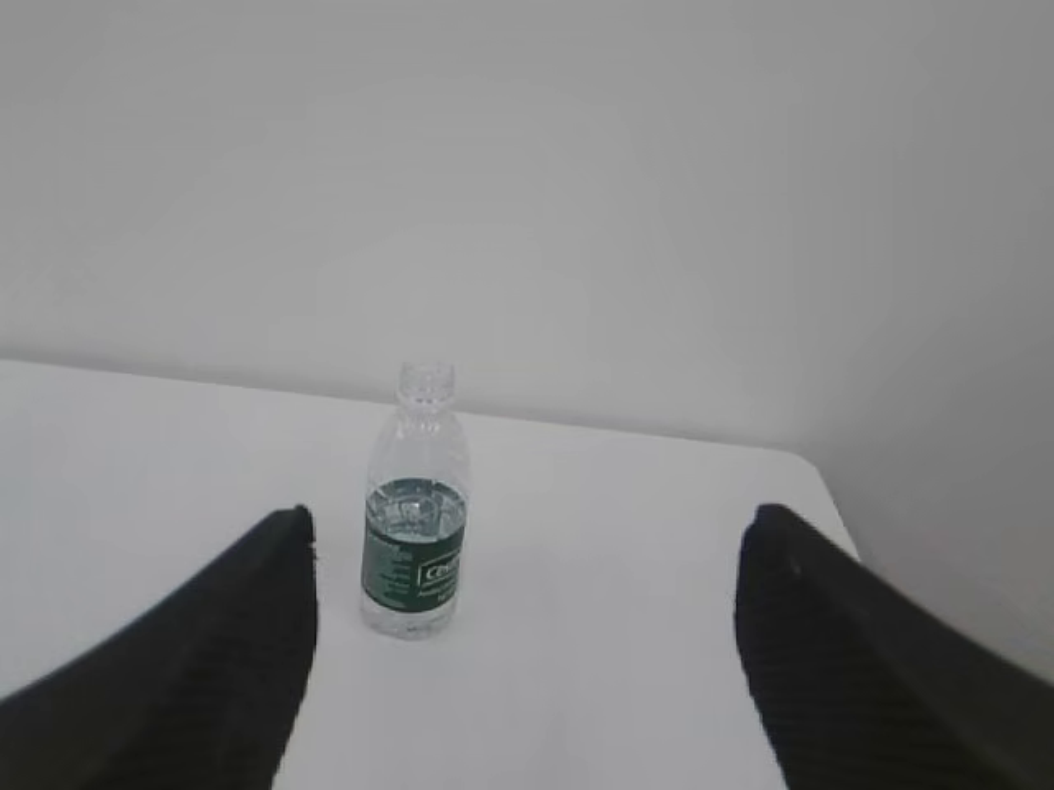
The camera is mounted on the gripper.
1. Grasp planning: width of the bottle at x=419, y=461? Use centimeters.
6cm
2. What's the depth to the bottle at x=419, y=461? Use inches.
18in
